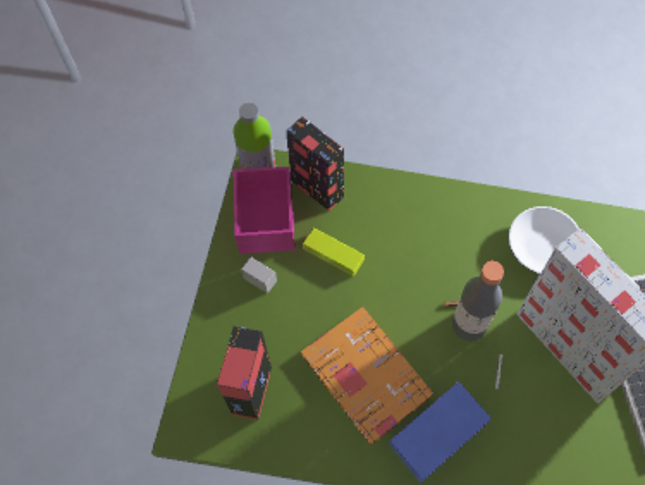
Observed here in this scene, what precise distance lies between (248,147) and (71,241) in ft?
3.62

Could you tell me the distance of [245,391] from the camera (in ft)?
3.73

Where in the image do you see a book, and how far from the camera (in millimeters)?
(367, 375), 1305 millimeters

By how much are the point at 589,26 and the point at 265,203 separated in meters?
1.62

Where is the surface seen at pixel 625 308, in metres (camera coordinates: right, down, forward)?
(0.405, 0.089, 1.068)

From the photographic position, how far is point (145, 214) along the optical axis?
2322 millimetres

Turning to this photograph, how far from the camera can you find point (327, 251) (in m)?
1.39

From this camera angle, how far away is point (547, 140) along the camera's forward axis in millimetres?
2404

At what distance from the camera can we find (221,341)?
1.35m

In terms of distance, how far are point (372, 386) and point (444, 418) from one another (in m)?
0.12

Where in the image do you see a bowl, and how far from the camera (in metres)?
[539, 234], 1.414 metres

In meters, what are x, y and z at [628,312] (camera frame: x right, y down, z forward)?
(0.409, 0.094, 1.066)

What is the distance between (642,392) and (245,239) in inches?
27.15

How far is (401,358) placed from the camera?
1.31 meters

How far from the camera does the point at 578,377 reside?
1294 mm

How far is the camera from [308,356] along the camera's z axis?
132.0cm

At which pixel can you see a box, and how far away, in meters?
[594,317], 1.130 meters
